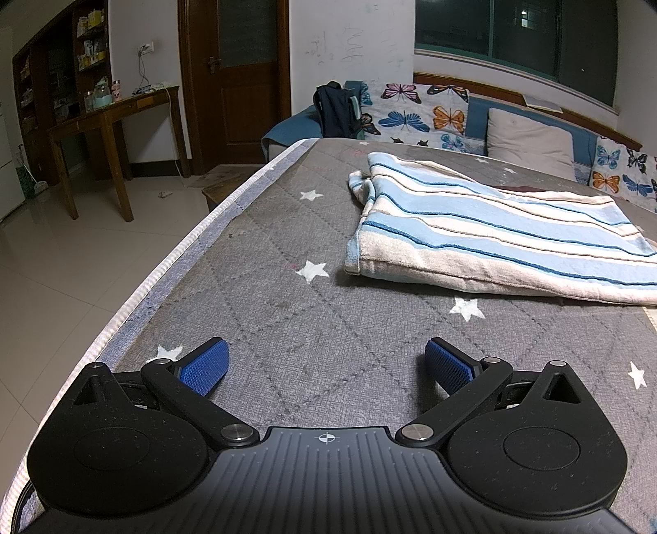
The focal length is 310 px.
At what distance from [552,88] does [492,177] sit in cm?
253.6

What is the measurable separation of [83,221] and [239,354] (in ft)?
8.103

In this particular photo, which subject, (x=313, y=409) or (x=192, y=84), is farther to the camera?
(x=192, y=84)

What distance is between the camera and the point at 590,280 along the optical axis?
0.198m

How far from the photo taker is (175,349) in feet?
0.530

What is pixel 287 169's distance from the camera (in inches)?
15.50

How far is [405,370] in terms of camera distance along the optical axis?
15.3cm

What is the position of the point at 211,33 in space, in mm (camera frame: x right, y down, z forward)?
(-907, -1860, 1740)

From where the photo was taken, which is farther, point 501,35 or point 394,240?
point 501,35

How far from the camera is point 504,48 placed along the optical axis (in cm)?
174.1

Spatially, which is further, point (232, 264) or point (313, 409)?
point (232, 264)

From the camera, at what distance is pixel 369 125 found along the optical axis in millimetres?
1484

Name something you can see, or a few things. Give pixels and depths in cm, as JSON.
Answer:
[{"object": "grey star-patterned table cover", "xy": [288, 329], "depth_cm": 17.7}, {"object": "blue-and-white striped garment", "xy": [489, 230], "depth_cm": 23.5}, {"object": "wooden desk", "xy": [111, 119], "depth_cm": 134.9}]

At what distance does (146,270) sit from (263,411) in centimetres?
145.6

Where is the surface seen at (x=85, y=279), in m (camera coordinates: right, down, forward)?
(-1.275, 0.043, 1.253)

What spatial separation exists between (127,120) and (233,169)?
1143 millimetres

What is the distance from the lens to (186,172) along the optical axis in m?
2.251

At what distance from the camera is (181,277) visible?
21.5 centimetres
